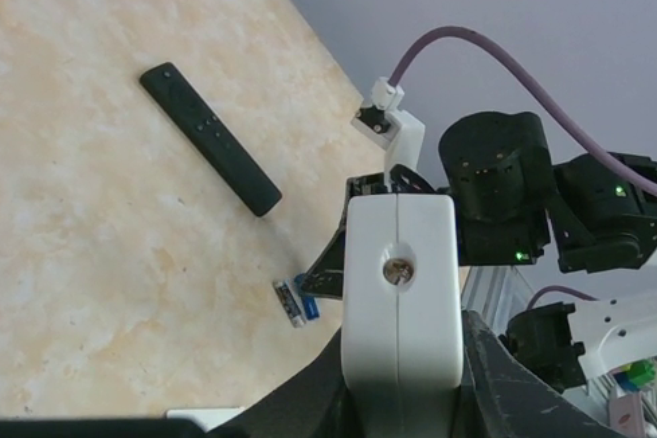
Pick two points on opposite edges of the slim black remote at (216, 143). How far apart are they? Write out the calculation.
Actual span ≈ 14.9 cm
Edges: (152, 69), (272, 207)
Span in pixels = √((272 - 152)² + (207 - 69)²) = 183 px
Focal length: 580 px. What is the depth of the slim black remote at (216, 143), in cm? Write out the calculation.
Depth = focal length · actual span / span in pixels = 580 · 14.9 / 183 = 47.2 cm
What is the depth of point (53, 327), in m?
0.341
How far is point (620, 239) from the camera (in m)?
0.398
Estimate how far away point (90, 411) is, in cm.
33.8
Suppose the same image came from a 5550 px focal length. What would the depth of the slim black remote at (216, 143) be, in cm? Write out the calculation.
Depth = focal length · actual span / span in pixels = 5550 · 14.9 / 183 = 451.9 cm
